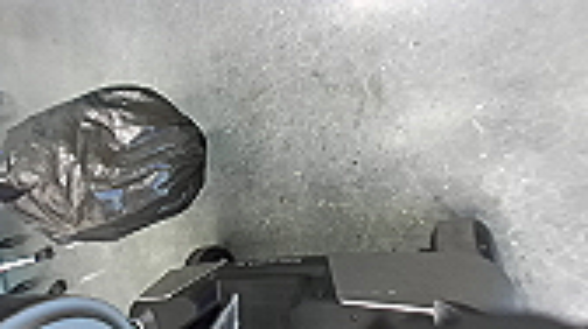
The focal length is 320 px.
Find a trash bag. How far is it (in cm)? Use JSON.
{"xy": [113, 166], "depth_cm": 48.8}
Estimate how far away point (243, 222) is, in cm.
79.8
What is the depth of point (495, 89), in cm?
48.3
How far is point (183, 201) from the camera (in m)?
0.559
